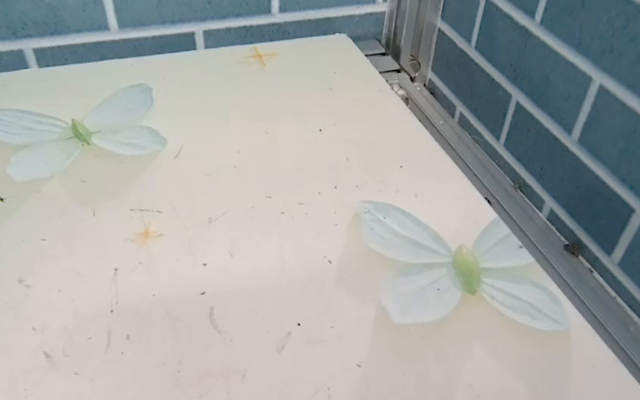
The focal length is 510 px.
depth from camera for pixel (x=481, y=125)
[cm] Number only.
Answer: 42.7
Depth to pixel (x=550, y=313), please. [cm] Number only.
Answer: 23.6
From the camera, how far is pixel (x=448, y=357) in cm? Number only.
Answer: 21.4
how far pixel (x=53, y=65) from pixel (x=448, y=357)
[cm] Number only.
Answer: 35.9
